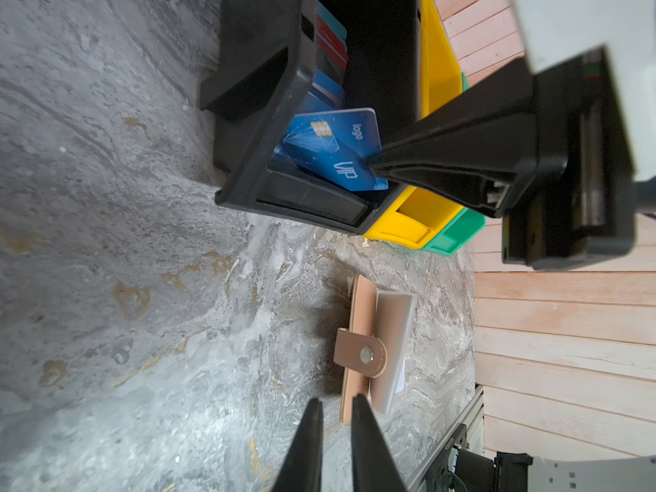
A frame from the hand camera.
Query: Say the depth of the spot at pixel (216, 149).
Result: I'd estimate 155 mm.
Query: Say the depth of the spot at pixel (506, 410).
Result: I'd estimate 665 mm.
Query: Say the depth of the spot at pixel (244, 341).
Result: I'd estimate 169 mm.
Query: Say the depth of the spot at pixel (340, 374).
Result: I'd estimate 239 mm.
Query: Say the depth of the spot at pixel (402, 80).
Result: I'd estimate 189 mm.
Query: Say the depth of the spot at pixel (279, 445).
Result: I'd estimate 185 mm.
